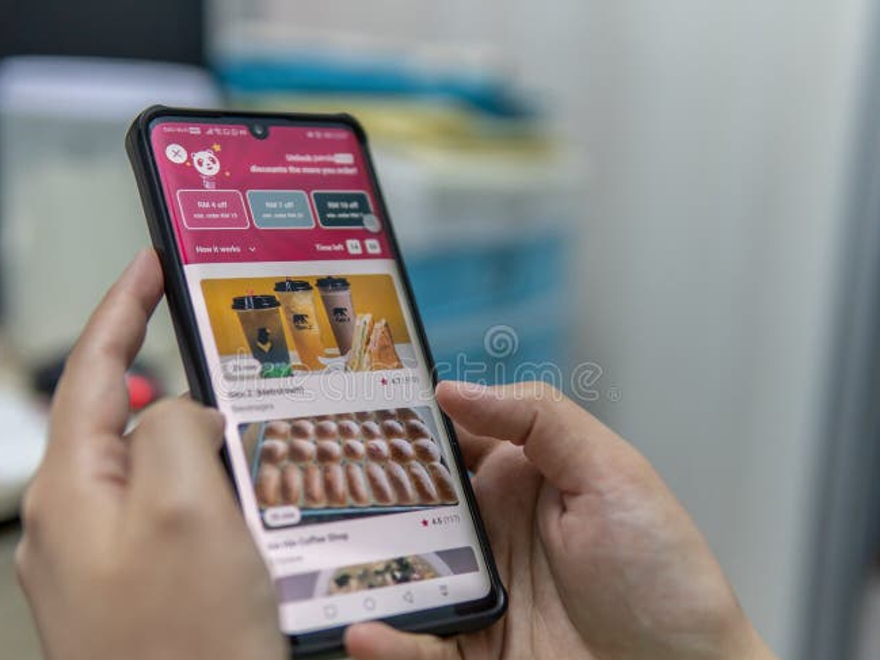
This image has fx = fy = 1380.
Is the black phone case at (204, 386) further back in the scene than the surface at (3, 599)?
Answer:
nope
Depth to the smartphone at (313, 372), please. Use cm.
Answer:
about 39.2 cm
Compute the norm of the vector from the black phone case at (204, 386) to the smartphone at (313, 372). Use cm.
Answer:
about 3.5 cm
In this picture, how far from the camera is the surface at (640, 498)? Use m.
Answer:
about 0.397 m
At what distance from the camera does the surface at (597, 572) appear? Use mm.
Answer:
about 396 mm
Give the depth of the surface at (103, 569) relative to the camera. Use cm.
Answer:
about 32.2 cm
